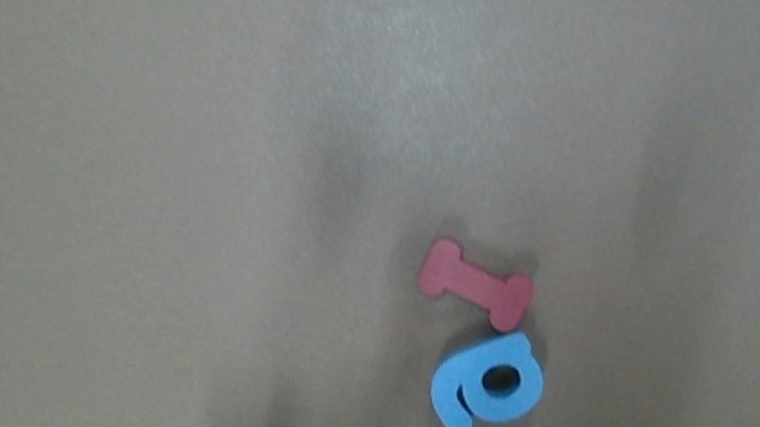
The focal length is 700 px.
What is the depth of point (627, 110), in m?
0.206
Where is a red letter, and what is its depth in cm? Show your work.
Pixel: (474, 281)
Endpoints: (424, 259), (527, 311)
Span in pixels = √((527 − 424)² + (311 − 259)²) = 115 px
True span ≈ 3.3 cm
Depth = focal length × true span / span in pixels = 700 × 3.3 / 115 = 20.1 cm
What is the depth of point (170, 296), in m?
0.212
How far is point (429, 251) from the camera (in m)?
0.209
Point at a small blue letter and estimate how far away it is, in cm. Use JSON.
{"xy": [488, 384], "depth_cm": 21.1}
